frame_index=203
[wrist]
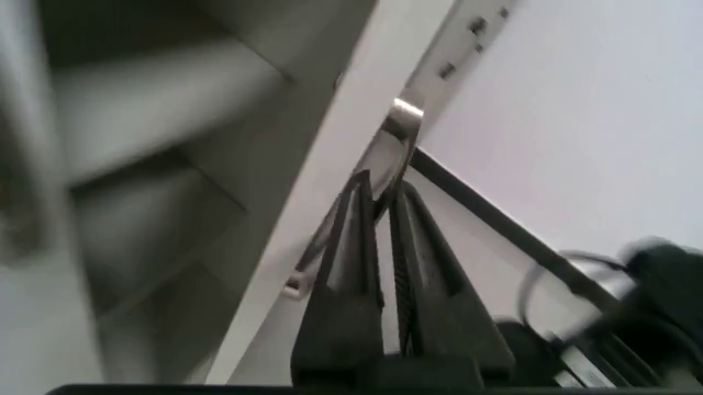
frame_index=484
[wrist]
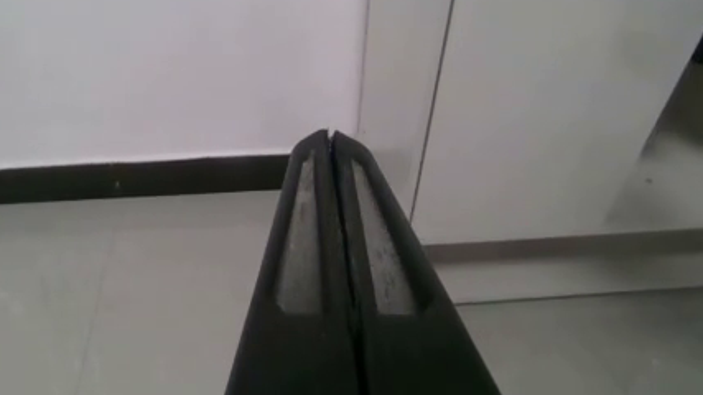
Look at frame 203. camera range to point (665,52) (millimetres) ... 624
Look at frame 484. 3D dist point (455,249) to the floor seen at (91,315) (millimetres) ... 467
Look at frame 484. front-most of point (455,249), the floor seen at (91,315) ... floor seen at (91,315)
